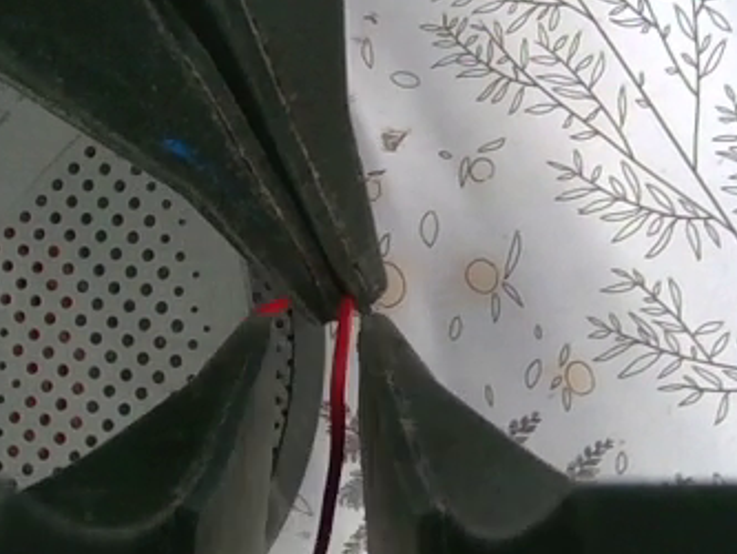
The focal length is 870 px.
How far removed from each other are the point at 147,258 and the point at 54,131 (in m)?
0.032

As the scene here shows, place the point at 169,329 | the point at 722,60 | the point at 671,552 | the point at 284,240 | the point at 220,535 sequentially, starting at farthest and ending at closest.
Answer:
the point at 722,60 > the point at 169,329 > the point at 284,240 > the point at 220,535 > the point at 671,552

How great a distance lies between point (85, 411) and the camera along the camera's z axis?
16.6 cm

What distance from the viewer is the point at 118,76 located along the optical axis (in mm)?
81

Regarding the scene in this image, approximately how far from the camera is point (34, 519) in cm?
3.5

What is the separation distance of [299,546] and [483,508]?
166mm

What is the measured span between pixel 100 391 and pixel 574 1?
0.477 feet

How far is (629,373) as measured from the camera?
0.704 feet

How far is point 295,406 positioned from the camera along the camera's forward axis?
22.5 centimetres

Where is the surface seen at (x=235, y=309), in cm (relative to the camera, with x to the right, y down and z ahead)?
(-2.5, 0.6, 16.1)

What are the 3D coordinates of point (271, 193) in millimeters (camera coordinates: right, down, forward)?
(-12, -10, 105)

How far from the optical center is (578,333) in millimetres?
216

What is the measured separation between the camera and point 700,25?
0.211 meters

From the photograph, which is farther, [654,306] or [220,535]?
[654,306]

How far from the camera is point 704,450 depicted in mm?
212

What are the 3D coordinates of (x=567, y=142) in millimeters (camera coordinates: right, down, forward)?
(49, -33, 216)

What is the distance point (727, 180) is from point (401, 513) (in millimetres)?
169

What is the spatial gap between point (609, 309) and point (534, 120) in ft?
0.163

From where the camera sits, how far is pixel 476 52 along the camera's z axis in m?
0.219

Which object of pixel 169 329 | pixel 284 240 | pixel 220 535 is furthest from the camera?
pixel 169 329

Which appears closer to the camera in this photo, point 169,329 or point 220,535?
point 220,535

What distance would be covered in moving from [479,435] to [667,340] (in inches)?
5.27

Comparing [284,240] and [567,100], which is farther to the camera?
[567,100]
